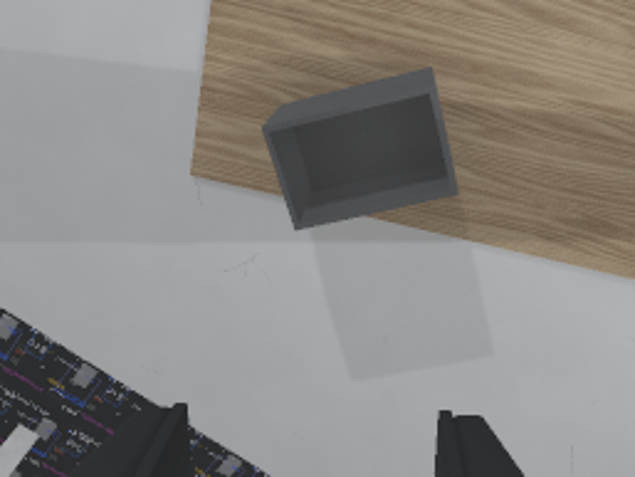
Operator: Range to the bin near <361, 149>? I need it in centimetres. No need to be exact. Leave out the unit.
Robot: 46
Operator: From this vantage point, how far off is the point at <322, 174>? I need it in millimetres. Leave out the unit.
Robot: 473
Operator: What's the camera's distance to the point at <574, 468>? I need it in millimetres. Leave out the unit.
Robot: 553
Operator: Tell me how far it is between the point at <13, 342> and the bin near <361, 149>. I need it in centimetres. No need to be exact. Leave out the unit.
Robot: 148
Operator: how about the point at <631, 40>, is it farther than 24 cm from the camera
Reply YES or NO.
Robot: YES
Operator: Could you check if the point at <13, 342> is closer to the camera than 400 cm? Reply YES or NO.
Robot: YES
